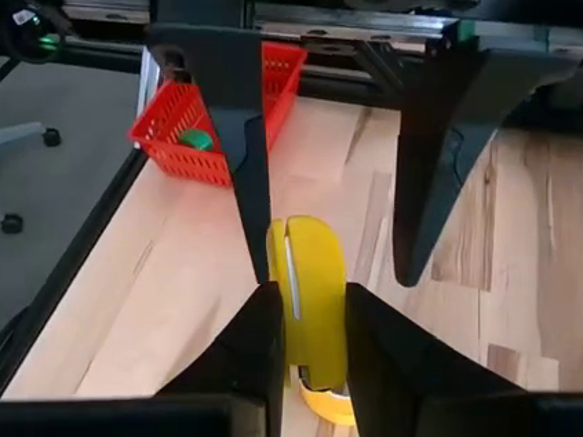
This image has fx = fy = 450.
Camera distance of pixel 370,6? No need to be exact.
Answer:
127 mm
How far away from the viewer does pixel 325,319 sit? No need to be exact.
Answer:
99 mm
In this picture, how far from the camera is pixel 124,124? No need to be exact.
Answer:
1705 mm
